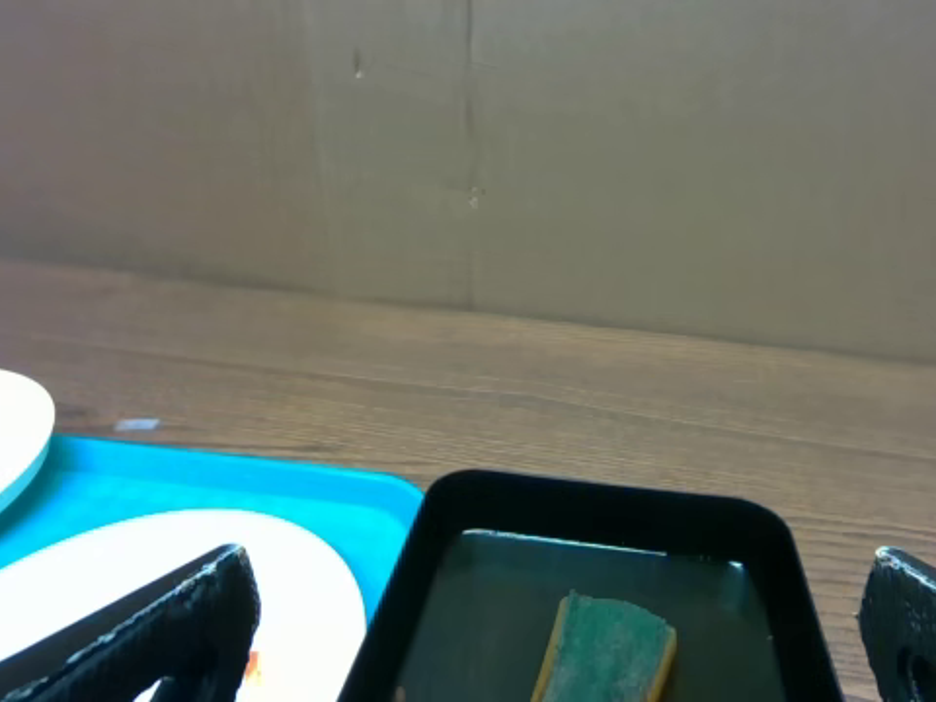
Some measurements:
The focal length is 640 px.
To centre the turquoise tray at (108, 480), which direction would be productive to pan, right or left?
left

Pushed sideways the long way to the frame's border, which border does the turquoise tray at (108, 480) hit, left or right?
right

